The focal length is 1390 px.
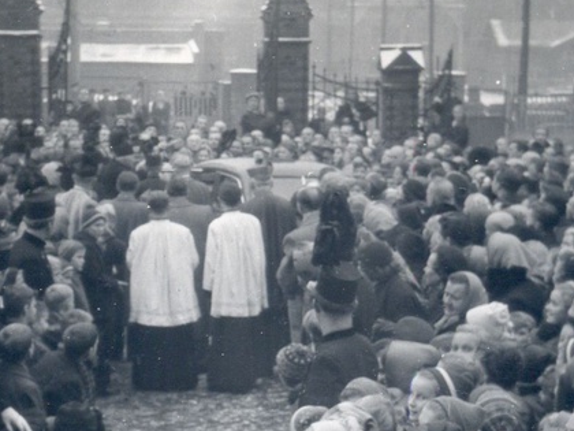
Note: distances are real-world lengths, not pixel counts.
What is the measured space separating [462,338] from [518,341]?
77 cm

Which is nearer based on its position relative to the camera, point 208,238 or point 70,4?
point 208,238

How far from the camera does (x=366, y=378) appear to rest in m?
6.62

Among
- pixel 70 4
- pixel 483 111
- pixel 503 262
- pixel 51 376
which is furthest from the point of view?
pixel 483 111

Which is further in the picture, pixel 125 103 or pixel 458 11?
pixel 458 11

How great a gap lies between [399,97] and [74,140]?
6.90 meters

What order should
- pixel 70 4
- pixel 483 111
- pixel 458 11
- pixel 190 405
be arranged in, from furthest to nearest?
pixel 458 11 > pixel 483 111 > pixel 70 4 > pixel 190 405

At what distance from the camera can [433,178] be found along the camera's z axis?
1148 cm

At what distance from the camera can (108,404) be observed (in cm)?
1077

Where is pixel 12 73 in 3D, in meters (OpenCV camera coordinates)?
(-4.63, -2.41, 23.43)

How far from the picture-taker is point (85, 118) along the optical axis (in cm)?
2045

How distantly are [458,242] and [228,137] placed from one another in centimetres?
868

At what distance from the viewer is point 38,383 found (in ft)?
24.9

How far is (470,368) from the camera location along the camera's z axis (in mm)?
6526

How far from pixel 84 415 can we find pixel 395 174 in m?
7.81

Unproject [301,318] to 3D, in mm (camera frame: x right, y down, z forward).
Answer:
(112, 803, 10920)

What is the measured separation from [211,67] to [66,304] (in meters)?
34.7

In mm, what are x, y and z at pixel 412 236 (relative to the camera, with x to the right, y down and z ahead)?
(874, 144, 9810)

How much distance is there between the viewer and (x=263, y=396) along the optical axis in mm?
11067

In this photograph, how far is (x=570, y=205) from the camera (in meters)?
10.9

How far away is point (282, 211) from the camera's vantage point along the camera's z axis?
38.0 ft

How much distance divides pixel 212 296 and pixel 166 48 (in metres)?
35.3

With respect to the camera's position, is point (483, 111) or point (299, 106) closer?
point (299, 106)
